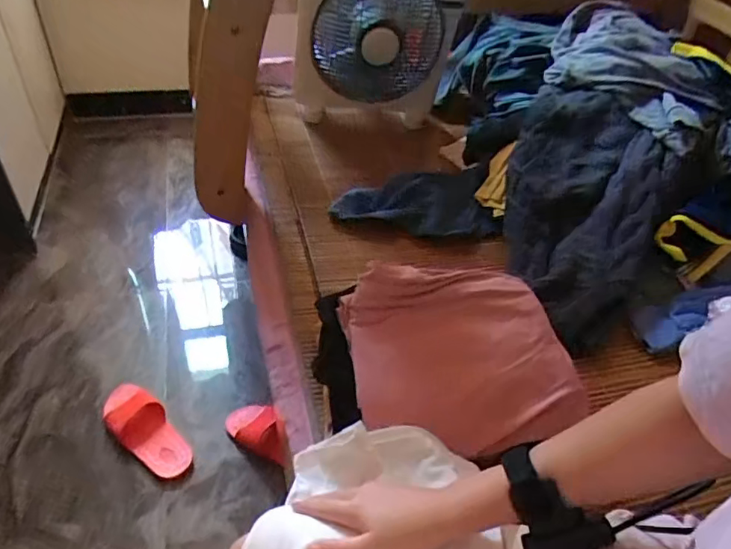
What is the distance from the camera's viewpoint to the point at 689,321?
82.0 centimetres

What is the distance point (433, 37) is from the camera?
1.202 metres

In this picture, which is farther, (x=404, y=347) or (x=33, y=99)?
(x=33, y=99)

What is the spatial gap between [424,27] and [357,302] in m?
0.777

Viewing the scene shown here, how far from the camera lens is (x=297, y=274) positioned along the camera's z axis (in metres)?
0.835

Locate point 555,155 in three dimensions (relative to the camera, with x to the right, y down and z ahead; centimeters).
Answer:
(34.1, -21.3, 96.1)

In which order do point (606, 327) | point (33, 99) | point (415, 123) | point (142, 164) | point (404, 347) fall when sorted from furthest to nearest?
point (142, 164) > point (33, 99) > point (415, 123) > point (606, 327) > point (404, 347)

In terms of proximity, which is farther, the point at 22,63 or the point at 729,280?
the point at 22,63

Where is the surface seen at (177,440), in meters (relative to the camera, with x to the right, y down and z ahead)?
(-0.356, 0.313, 1.013)

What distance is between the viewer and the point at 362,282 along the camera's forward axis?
0.621 metres

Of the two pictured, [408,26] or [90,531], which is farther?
[408,26]

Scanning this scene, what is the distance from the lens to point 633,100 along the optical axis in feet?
3.247

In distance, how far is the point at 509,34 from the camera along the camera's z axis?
1.228 metres

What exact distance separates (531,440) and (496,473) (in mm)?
196

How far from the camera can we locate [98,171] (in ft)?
5.434

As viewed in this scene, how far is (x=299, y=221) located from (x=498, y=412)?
478mm

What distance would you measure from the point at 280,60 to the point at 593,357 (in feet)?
3.016

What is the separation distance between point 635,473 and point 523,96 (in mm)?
918

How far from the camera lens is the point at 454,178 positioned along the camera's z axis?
1034 mm

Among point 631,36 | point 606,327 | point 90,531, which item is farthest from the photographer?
point 631,36

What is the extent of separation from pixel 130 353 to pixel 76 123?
0.802m

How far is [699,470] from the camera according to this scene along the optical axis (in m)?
0.360

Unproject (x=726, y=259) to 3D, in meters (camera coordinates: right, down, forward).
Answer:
(0.570, -0.024, 0.847)
